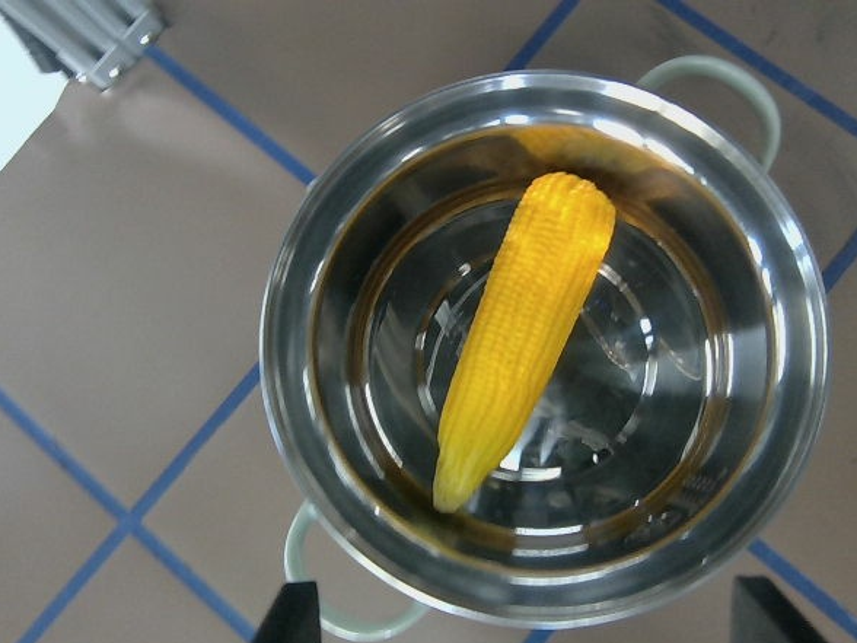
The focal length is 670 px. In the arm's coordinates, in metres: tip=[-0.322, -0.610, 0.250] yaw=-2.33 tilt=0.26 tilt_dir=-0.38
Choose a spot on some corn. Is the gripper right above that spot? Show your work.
Corn: pixel (523, 334)
Spot straight below the gripper: (529, 514)
Gap right in the image ~ 0.000 m
Gap up in the image ~ 0.087 m
Image right, in the arm's axes = (cos(yaw), sin(yaw)) = (cos(-2.33), sin(-2.33)) = (-0.688, -0.725)
Image up, in the arm's axes = (-sin(yaw), cos(yaw)) = (0.725, -0.688)
Move = gap right * image right + gap up * image up = 0.000 * (-0.688, -0.725) + 0.087 * (0.725, -0.688) = (0.063, -0.060) m
Goal = tip + move = (-0.322, -0.610) + (0.063, -0.060) = (-0.259, -0.670) m
Length of the move = sqrt(0.063**2 + (-0.060)**2) = 0.087 m
Lined up (within 0.02 m)? 0.087 >= 0.02, so no
